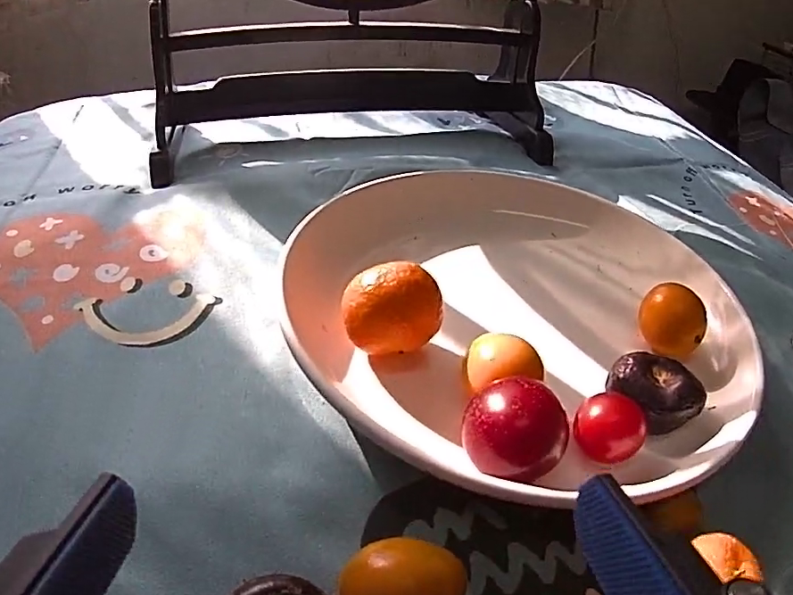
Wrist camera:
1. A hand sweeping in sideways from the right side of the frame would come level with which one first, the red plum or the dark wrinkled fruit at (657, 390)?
the dark wrinkled fruit
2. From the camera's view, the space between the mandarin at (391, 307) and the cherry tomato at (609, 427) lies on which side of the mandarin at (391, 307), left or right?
right
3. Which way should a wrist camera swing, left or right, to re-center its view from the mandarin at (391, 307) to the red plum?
right
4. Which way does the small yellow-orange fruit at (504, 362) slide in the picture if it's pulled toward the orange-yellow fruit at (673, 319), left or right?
right
